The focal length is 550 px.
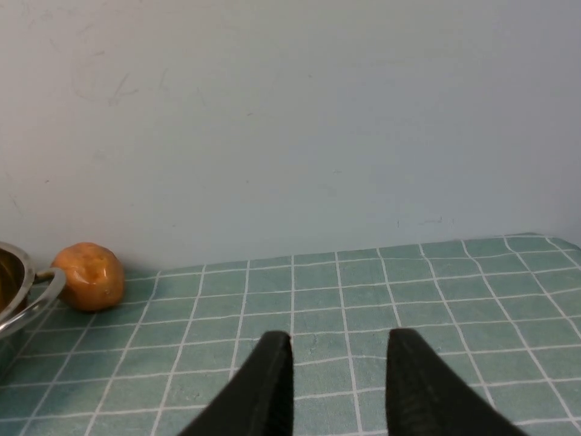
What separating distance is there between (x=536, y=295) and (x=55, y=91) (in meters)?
0.49

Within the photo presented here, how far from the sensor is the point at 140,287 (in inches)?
22.64

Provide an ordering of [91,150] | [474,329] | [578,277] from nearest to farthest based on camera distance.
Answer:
[474,329]
[578,277]
[91,150]

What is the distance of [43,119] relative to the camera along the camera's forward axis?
0.55 meters

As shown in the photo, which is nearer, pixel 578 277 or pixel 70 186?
pixel 578 277

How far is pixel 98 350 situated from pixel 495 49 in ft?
1.49

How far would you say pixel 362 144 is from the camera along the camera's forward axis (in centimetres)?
55.8

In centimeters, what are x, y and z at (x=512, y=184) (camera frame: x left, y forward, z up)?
(-23.6, 57.4, 3.5)

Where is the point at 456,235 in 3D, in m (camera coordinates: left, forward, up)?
(-0.184, 0.599, -0.020)

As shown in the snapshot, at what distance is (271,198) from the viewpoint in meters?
0.58

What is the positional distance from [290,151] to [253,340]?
0.20 meters

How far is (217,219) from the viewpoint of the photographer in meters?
0.59

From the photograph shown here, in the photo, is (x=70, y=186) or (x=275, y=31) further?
(x=70, y=186)

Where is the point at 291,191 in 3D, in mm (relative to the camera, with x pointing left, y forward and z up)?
(-1, 578, 28)

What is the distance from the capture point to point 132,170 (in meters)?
0.57

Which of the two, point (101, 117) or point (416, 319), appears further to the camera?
point (101, 117)

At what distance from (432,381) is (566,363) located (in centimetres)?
37.6

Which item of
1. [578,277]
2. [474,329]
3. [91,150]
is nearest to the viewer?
[474,329]

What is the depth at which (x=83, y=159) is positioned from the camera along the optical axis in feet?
1.85

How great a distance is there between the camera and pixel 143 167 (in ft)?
1.86

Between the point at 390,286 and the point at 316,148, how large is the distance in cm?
15.8

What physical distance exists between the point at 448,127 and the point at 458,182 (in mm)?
62

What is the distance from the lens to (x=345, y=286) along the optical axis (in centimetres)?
53.6
